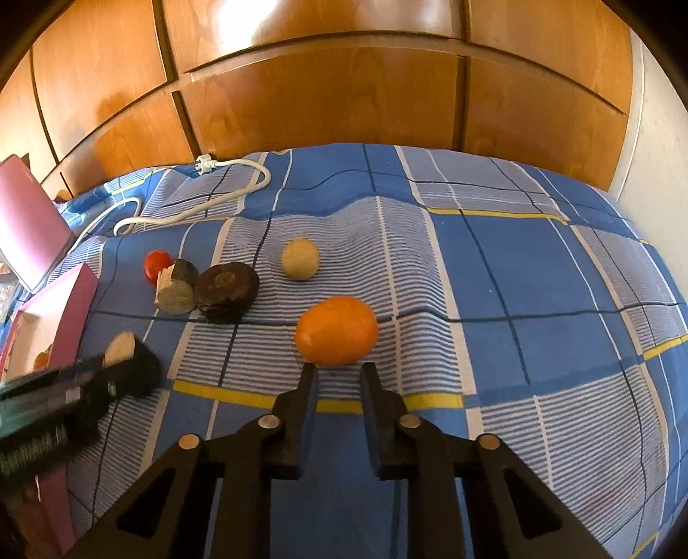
(1) In which direction, leftward or rightward from the camera, would a sideways sweep of the red tomato at pixel (156, 261) bring it into contact with the pale round fruit at pixel (299, 255)?
Solution: Rightward
(2) If I drag the pale round fruit at pixel (299, 255) straight toward the red tomato at pixel (156, 261), which way does it move in the image, right or left?
Solution: Left
